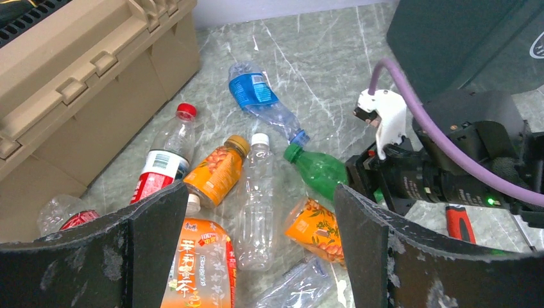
What's the fingertip-to-target distance if the target is the blue-labelled bottle at (257, 101)? Answer: 36.0 centimeters
How much approach distance remains between the fingertips and the tan toolbox at (95, 67)? Answer: 19.5 centimeters
lateral offset of the bin at (467, 44) from the gripper fingers? Answer: right 29.8 centimeters
Sideways move to line up with the tan toolbox at (95, 67), please. Answer: left 19.8 centimeters
What's the approach distance from the fingertips to the bin at (467, 44)? Answer: 31.2 centimeters
